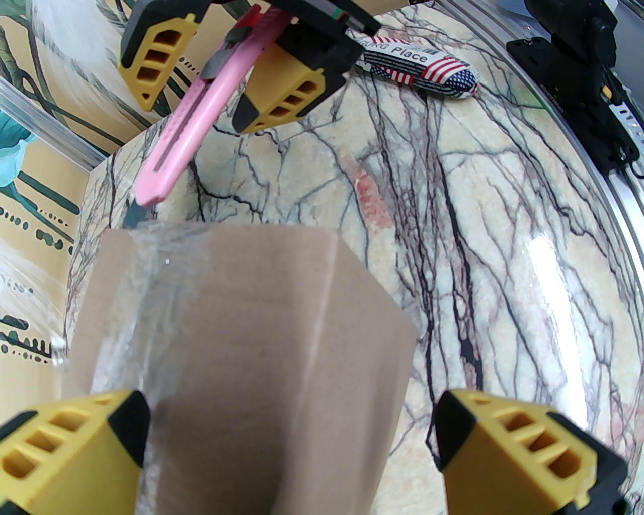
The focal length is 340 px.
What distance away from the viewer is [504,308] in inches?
7.95

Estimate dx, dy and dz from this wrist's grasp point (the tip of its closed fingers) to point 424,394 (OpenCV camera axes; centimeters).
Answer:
(9.8, 5.8, 11.4)

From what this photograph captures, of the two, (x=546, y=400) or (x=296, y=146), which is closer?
(x=546, y=400)

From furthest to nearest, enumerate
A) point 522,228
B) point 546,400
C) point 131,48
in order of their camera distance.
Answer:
point 522,228 > point 546,400 > point 131,48

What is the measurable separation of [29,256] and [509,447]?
0.625 metres

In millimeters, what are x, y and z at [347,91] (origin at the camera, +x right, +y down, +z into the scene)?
(63, -176, 347)

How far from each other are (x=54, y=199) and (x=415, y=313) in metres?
0.627

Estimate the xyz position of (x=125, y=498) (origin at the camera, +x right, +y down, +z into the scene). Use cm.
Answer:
(-4.8, 7.3, 6.5)

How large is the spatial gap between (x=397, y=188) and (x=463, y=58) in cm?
19.8

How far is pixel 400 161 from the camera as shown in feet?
0.935

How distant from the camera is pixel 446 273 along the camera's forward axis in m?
0.232

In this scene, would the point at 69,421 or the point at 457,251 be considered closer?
the point at 69,421

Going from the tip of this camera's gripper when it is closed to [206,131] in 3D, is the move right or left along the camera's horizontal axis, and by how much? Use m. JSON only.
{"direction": "left", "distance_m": 0.033}

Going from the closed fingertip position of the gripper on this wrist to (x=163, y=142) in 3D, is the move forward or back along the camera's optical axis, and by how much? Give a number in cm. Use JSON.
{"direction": "forward", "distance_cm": 4.9}

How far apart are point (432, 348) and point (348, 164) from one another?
183 mm

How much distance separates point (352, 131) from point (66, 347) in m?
0.500

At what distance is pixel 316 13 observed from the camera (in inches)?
4.72

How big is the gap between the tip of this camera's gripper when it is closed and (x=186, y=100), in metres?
0.138

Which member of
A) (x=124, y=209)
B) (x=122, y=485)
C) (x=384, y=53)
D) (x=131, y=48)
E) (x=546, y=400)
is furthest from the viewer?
(x=124, y=209)

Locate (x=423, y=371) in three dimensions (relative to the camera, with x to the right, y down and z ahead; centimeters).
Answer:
(9.3, 8.8, 21.3)

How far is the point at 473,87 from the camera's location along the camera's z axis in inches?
10.33

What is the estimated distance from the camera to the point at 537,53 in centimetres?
24.4

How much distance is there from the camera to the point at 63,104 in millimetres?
483

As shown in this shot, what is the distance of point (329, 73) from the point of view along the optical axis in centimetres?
15.4

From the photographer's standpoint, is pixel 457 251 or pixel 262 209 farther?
pixel 262 209

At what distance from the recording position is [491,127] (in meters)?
0.255

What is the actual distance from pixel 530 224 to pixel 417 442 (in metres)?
0.185
